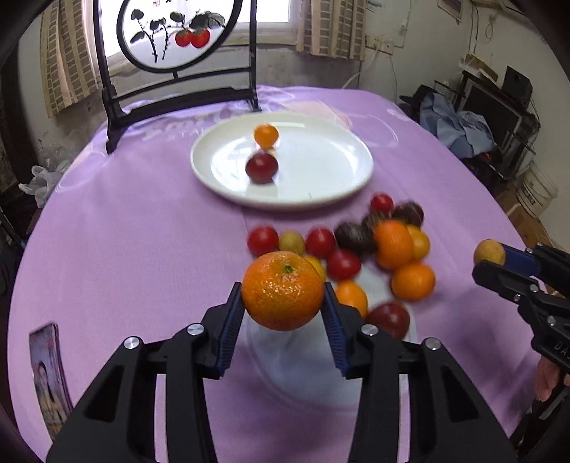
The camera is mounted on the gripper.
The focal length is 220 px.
Prompt: Planning a pinch grasp on the mandarin at (284,289): how wide is it?
Response: 1.6 inches

Prompt: Camera distance of the purple tablecloth at (124,250)?
Response: 8.2 inches

